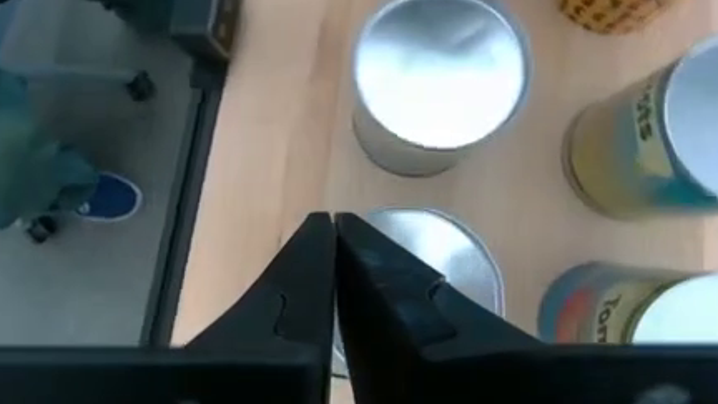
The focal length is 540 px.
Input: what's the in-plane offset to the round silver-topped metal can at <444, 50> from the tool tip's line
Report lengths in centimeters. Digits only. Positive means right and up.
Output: [5.1, 1.5]
